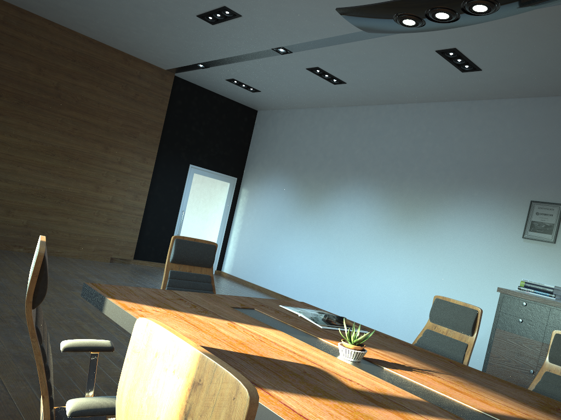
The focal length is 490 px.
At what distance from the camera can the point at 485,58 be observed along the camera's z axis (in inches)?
215

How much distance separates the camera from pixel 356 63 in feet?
21.4

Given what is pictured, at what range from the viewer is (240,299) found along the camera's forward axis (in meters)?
3.38

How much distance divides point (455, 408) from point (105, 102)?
26.3ft

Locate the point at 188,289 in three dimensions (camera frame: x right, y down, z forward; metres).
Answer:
(-0.68, 0.42, 3.62)

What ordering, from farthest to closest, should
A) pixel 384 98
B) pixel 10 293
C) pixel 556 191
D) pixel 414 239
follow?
pixel 384 98
pixel 414 239
pixel 556 191
pixel 10 293

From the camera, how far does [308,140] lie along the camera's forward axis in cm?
930

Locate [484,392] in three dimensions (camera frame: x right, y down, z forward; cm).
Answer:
(98, 77, 233)

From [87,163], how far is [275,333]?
6899 millimetres

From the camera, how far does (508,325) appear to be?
5.36m

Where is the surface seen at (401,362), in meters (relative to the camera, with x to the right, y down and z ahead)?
(0.64, 0.69, 2.57)

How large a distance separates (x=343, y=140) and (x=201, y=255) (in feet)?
18.1

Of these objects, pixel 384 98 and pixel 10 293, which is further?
pixel 384 98

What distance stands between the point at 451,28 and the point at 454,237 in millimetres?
4710

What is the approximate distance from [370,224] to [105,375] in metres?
5.26

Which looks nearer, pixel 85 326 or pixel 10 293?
pixel 85 326

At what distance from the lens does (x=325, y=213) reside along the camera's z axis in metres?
8.66

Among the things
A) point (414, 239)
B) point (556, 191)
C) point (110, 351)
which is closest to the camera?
point (110, 351)

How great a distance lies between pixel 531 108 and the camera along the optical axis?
20.6 feet

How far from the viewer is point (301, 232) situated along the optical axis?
9.05 metres

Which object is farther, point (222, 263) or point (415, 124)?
point (222, 263)

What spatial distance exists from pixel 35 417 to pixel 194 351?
2.41m

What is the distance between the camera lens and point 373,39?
5.62 metres
